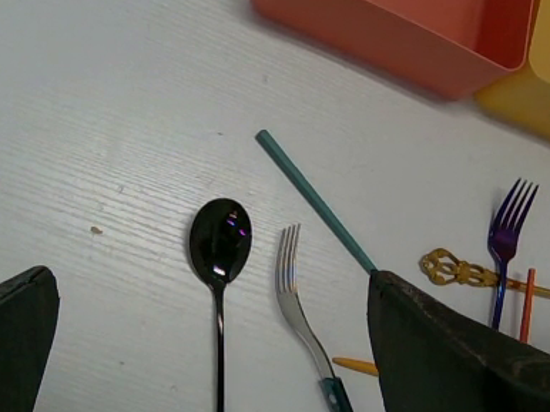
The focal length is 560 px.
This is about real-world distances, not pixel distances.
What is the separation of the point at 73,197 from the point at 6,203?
0.038 m

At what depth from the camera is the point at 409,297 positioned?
0.119 meters

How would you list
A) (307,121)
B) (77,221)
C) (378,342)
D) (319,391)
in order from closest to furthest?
(378,342), (77,221), (319,391), (307,121)

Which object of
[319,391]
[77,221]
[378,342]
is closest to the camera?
[378,342]

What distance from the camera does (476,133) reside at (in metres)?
0.438

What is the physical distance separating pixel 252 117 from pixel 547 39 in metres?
0.275

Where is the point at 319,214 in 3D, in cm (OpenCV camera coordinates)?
(2.9, 0.6, 38.0)

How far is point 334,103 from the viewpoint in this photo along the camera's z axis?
15.75 inches

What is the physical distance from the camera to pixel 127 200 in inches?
13.29

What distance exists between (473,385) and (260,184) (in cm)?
29.0

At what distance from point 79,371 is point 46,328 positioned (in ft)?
0.632

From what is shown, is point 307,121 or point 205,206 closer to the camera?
point 205,206

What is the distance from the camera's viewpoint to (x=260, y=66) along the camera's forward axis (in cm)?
38.6

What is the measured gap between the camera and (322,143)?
391 millimetres

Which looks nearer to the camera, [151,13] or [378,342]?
[378,342]

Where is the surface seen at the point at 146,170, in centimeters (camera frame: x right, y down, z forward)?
(-8.1, -2.2, 34.5)

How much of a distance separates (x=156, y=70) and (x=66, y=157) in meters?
0.082

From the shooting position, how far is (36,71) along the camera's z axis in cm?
33.3

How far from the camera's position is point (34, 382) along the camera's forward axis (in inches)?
5.05

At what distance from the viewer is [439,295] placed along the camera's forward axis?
401 mm

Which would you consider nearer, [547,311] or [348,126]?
[348,126]

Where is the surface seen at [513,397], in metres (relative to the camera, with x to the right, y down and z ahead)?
(0.031, 0.025, 0.073)

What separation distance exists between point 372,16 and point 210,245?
0.178 m
